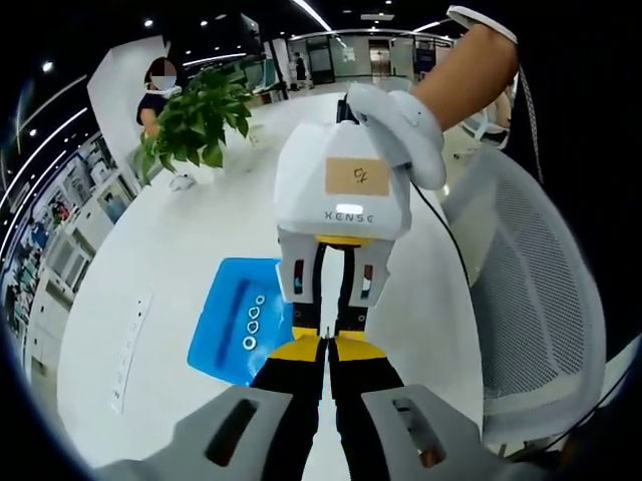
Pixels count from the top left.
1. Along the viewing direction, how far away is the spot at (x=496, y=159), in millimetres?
about 246 millimetres
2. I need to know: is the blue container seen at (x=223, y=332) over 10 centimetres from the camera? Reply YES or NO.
YES
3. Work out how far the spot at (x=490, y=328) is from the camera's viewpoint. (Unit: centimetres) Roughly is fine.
about 23 centimetres
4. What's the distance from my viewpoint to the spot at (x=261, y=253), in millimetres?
about 361 millimetres
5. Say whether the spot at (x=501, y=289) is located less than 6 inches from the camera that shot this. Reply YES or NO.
NO
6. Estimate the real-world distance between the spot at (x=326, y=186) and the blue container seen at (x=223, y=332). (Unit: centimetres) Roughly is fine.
about 28 centimetres
